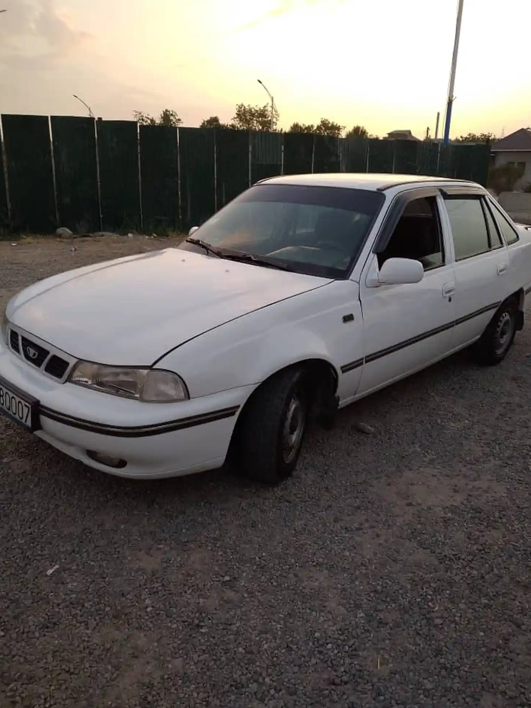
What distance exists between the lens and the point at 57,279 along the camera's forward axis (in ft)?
11.9

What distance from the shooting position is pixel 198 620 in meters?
2.28

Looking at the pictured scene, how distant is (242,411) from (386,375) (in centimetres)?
122

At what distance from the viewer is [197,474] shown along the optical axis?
10.6 feet

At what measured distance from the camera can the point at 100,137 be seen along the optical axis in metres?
11.6

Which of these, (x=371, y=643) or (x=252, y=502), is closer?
(x=371, y=643)

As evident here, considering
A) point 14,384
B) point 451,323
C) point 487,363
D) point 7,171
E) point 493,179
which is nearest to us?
point 14,384

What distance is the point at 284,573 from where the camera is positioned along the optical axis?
256cm

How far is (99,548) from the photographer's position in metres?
2.64

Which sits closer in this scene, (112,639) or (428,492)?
(112,639)

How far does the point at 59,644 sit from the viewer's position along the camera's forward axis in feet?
7.01

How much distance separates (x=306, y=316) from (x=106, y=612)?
1627 mm

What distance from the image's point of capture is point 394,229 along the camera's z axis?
3693 mm

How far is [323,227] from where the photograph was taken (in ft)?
12.3

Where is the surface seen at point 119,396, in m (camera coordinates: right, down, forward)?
(-0.64, 0.18, 2.62)

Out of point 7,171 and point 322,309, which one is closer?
point 322,309

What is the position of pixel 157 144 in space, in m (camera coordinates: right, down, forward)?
(-2.21, -4.26, 12.16)

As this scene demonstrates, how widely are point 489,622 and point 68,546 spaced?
1756 millimetres

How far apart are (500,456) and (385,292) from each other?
1208 millimetres

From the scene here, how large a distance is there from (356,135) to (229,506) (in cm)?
3589

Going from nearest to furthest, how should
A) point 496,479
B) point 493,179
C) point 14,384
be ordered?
1. point 14,384
2. point 496,479
3. point 493,179

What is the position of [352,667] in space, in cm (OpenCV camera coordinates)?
(30, 109, 210)

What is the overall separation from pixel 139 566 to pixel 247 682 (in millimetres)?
731
